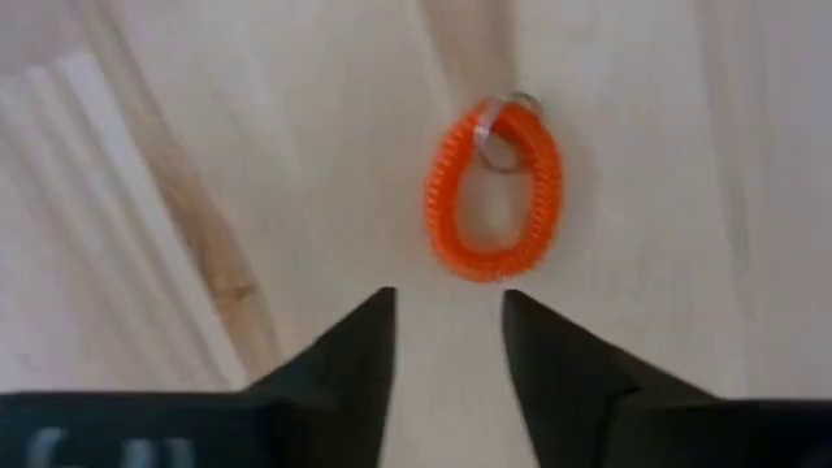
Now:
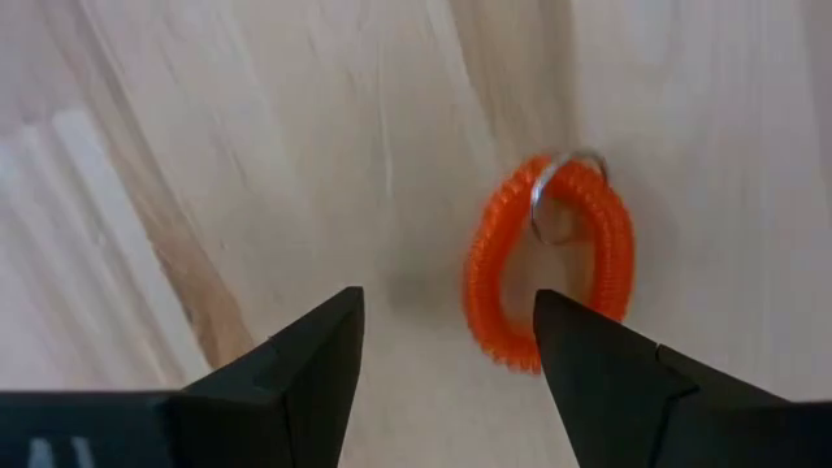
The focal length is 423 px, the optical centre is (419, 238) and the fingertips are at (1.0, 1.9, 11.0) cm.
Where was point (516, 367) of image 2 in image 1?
[469, 280]
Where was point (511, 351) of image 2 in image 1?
[464, 266]
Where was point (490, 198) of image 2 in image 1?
[445, 135]
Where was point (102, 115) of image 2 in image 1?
[106, 61]
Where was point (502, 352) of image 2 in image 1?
[456, 268]
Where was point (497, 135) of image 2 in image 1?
[451, 79]
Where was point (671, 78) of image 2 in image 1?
[593, 37]
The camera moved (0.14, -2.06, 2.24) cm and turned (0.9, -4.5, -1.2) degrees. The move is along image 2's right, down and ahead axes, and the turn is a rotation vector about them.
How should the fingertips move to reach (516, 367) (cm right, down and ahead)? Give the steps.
Same point in image 1: (469, 280)
Lens distortion: small
Corrected for the turn = (469, 280) rotated by (-0.9, 4.5, 1.2) degrees = (502, 289)
Shift in y = 289 - 367 = -78 px
Pixels from centre = 289 - 238 = 51 px
Depth = (focal length · move down - pixels from centre · move ahead) / shift = (423 · (-2.06) - 51 · 2.24) / (-78) = (-871.38 - 114.24) / (-78) = -985.62 / (-78) = 12.6 cm
Right of the camera = (x - centre x) · depth / focal length = (516 - 419) · 12.6 / 423 = 2.9 cm
Down from the camera = (y - centre y) · depth / focal length = (367 - 238) · 12.6 / 423 = 3.8 cm
From the fingertips = (right, down, depth) - fingertips = (2.9, 3.8, 12.6) - (1.0, 1.9, 11.0) = (1.9, 1.9, 1.6) cm
If I closed now, would that point be between the fingertips? no
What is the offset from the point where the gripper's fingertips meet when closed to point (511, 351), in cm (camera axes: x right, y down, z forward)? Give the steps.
Same point in image 1: (464, 266)
Lens distortion: small
Corrected for the turn = (464, 266) rotated by (-0.9, 4.5, 1.2) degrees = (497, 274)
Shift in y = 274 - 351 = -77 px
Pixels from centre = 274 - 238 = 36 px
Depth = (focal length · move down - pixels from centre · move ahead) / shift = (423 · (-2.06) - 36 · 2.24) / (-77) = (-871.38 - 80.64) / (-77) = -952.02 / (-77) = 12.4 cm
Right of the camera = (x - centre x) · depth / focal length = (511 - 419) · 12.4 / 423 = 2.7 cm
Down from the camera = (y - centre y) · depth / focal length = (351 - 238) · 12.4 / 423 = 3.3 cm
From the fingertips = (right, down, depth) - fingertips = (2.7, 3.3, 12.4) - (1.0, 1.9, 11.0) = (1.7, 1.4, 1.4) cm
If I closed now, would that point be between the fingertips? no
